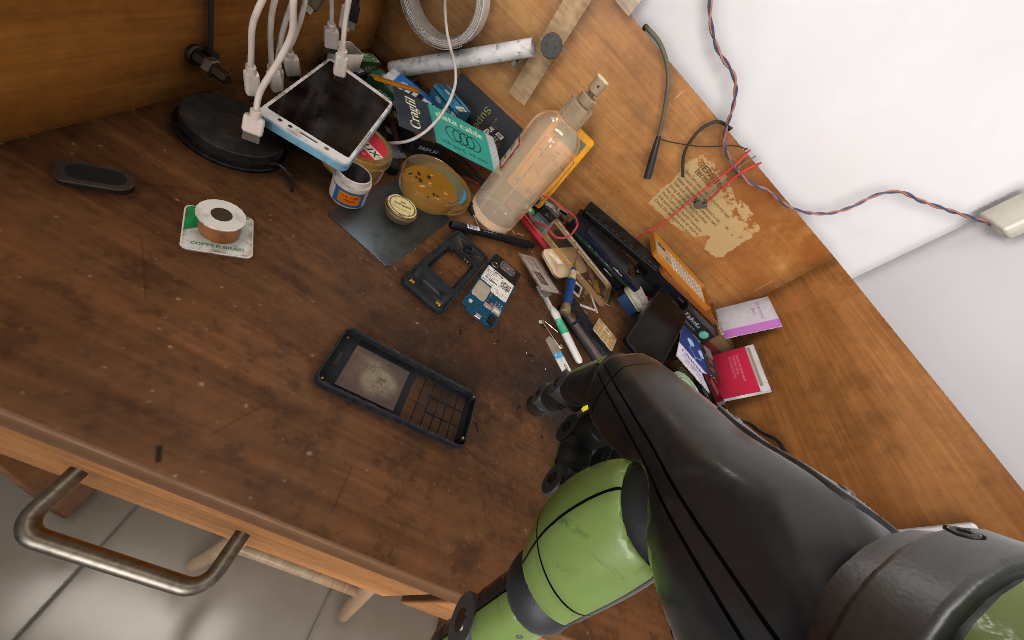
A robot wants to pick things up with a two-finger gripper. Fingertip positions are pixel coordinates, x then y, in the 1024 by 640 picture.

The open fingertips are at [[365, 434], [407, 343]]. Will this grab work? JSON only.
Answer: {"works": true}

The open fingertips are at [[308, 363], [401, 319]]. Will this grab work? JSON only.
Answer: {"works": false, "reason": "slips"}

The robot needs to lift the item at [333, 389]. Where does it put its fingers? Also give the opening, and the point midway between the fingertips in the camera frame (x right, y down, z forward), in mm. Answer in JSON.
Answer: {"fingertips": [[384, 434], [418, 355]], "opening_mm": 74, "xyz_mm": [-86, 56, 283]}

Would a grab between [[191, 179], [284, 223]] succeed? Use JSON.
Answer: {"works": false, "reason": "misses"}

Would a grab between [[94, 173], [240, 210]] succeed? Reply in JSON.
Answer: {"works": false, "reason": "slips"}

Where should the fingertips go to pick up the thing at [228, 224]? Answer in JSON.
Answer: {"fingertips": [[173, 219], [260, 237]]}

